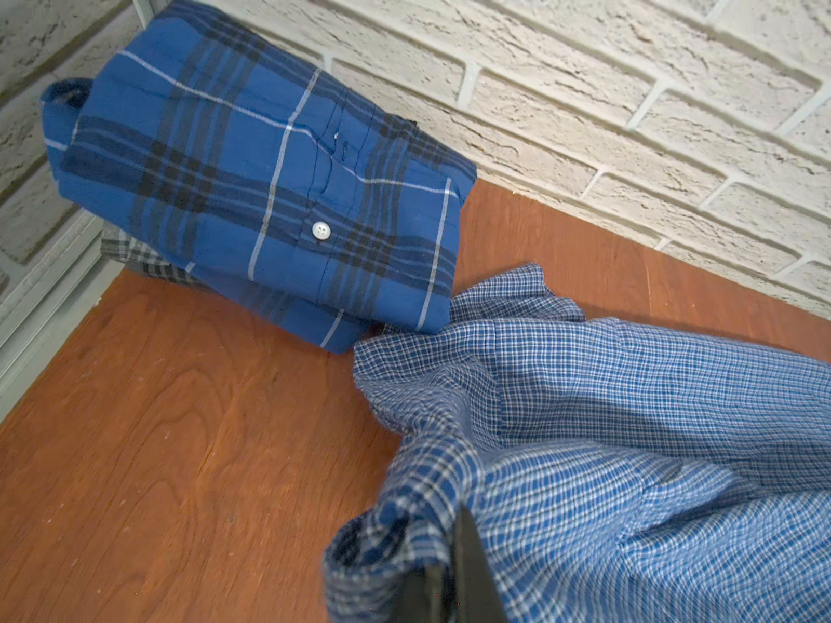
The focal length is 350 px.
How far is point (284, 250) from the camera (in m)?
0.24
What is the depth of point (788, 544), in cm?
24.2
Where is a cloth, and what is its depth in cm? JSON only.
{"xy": [212, 146], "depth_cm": 22.6}
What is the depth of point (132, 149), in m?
0.21
